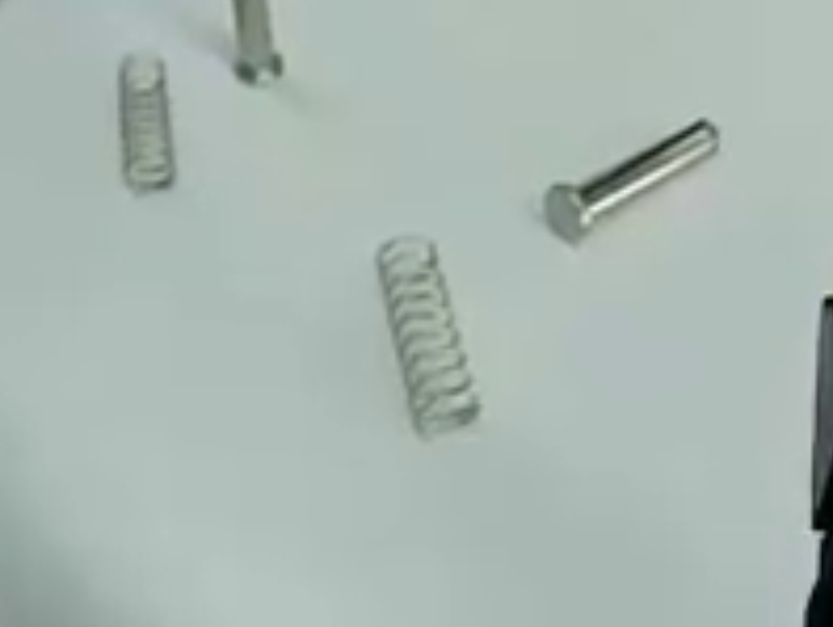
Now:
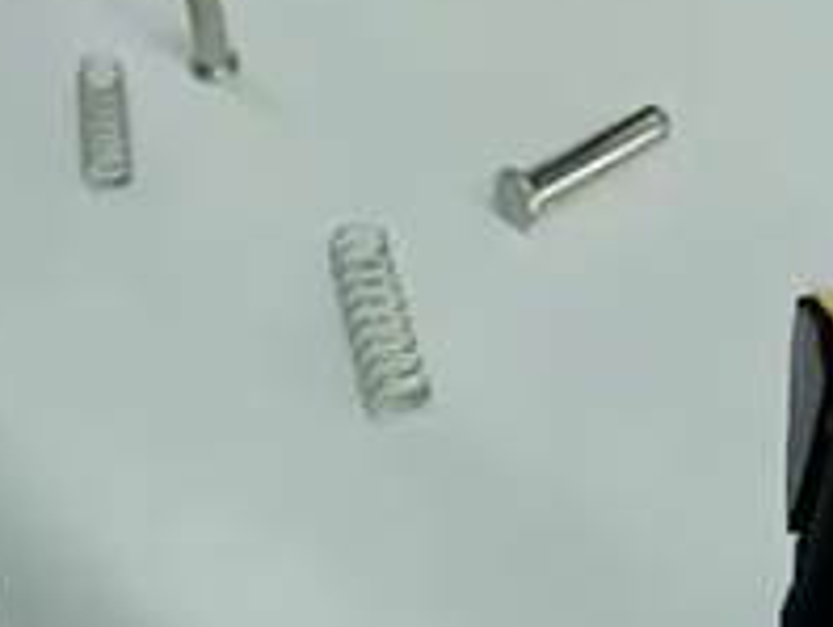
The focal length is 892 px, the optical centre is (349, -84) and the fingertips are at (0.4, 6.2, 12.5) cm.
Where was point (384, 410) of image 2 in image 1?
[433, 427]
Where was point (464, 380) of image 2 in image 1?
[511, 397]
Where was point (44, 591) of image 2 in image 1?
[52, 596]
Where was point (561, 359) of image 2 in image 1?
[608, 375]
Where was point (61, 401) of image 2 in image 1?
[95, 409]
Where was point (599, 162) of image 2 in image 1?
[649, 177]
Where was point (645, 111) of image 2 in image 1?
[696, 126]
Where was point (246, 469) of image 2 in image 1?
[287, 484]
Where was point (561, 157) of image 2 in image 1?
[612, 172]
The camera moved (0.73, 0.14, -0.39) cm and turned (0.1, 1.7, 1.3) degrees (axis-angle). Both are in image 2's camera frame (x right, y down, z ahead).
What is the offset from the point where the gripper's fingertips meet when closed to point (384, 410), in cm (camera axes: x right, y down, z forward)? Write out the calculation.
In image 1: (433, 427)
Lens distortion: too large to triangulate
Depth by eye: about 18.7 cm
Right of the camera: about 0.8 cm
Down from the camera: about 11.6 cm
Offset = (right, down, depth) - fingertips = (0.8, 11.6, 18.7) - (0.4, 6.2, 12.5) = (0.4, 5.4, 6.2) cm
Would closing now pinch that exact spot? no
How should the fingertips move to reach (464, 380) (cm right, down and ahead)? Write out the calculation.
In image 1: (511, 397)
Lens distortion: too large to triangulate
Depth by eye: about 19.2 cm
Right of the camera: about 2.8 cm
Down from the camera: about 11.1 cm
Offset = (right, down, depth) - fingertips = (2.8, 11.1, 19.2) - (0.4, 6.2, 12.5) = (2.4, 4.9, 6.7) cm
Would closing now pinch that exact spot? no
